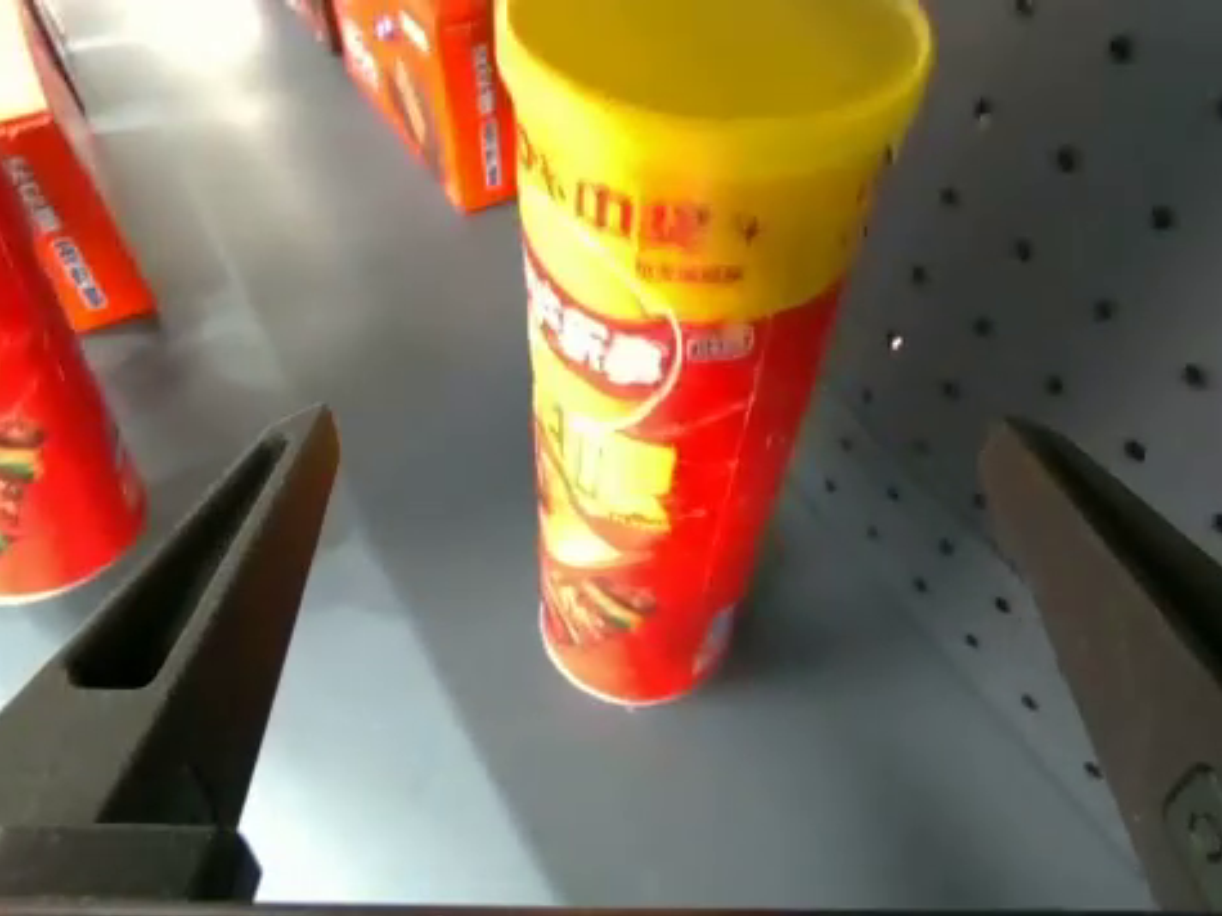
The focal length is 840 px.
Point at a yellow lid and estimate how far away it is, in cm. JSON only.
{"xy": [767, 86], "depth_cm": 12.1}
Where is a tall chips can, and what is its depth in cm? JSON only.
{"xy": [716, 111], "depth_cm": 11.8}
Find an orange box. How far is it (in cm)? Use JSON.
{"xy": [418, 42], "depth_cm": 40.4}
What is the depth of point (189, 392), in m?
0.36
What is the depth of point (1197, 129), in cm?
16.2
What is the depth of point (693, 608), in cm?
23.3
